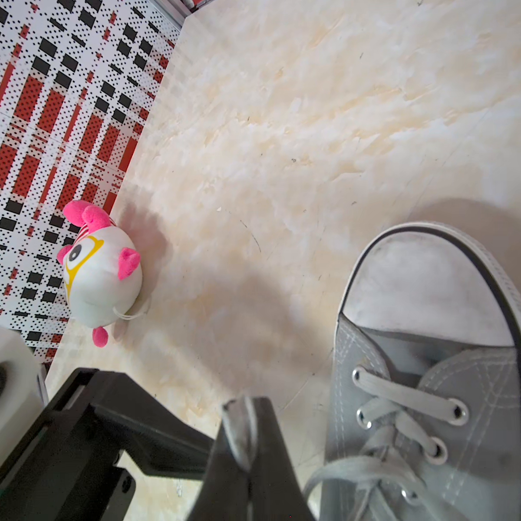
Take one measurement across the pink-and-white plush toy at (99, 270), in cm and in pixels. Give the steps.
Physical size ≈ 9.6 cm
Edges: (64, 279), (140, 260)
Apparent size = sqrt((140 - 64)^2 + (279 - 260)^2) = 78 px
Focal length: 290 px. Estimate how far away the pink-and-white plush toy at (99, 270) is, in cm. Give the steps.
Distance from the camera = focal length * physical size / apparent size = 290 * 9.6 / 78 = 35.7 cm
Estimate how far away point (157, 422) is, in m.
0.15
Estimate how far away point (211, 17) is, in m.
0.49
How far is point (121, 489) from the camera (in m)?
0.16
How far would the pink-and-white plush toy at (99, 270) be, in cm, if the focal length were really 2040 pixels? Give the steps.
Distance from the camera = focal length * physical size / apparent size = 2040 * 9.6 / 78 = 251.1 cm
